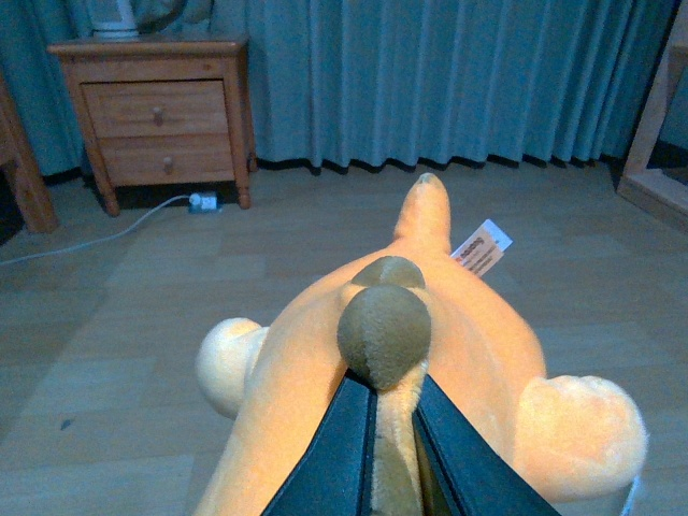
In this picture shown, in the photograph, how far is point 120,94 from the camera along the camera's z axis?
1151mm

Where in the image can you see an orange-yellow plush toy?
(473, 356)

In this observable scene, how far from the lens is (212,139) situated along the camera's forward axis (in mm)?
1256

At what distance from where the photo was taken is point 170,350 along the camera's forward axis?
876 millimetres

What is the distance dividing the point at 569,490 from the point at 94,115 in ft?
4.474

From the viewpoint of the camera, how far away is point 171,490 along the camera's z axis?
628 mm

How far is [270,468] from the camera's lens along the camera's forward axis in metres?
0.092

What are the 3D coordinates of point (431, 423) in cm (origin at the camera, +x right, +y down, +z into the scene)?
(1.6, 2.9, 7.5)

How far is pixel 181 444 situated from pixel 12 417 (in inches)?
12.82

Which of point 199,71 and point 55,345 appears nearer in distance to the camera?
point 55,345

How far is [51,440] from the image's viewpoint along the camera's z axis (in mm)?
710

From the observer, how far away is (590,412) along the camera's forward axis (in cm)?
13.7

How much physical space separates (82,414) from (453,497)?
87.1 centimetres

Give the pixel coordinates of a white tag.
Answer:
(483,251)

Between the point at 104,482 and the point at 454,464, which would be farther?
the point at 104,482

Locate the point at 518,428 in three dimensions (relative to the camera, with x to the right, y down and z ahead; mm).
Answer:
(58, 55, 140)

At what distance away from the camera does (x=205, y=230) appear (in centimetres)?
129.5

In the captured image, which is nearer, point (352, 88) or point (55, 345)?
point (55, 345)

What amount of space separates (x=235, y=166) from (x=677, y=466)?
48.26 inches
